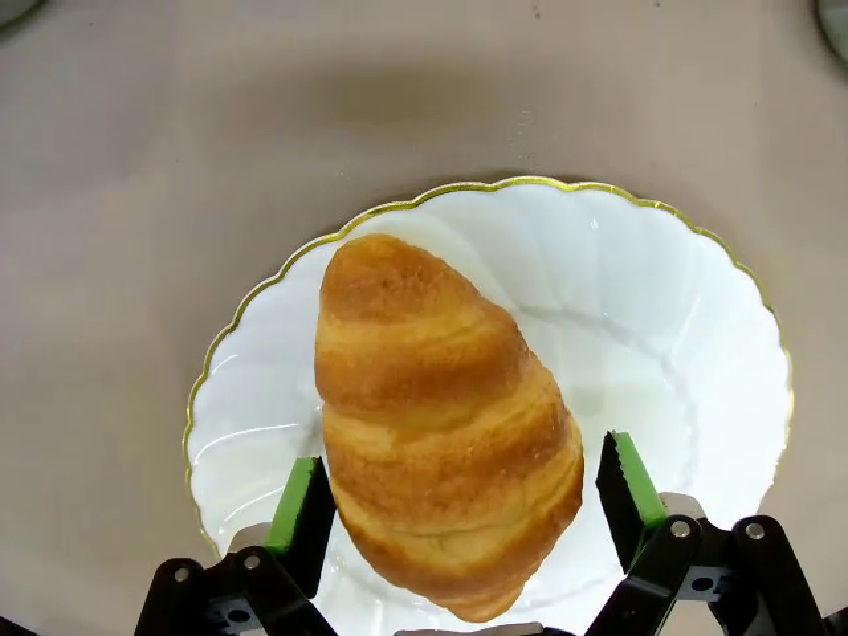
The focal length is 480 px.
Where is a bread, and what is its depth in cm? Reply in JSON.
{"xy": [444, 412], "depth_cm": 10.1}
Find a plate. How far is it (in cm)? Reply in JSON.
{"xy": [689, 333], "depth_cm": 13.3}
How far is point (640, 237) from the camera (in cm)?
11.9
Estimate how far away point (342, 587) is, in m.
0.18
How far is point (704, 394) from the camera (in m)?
0.14
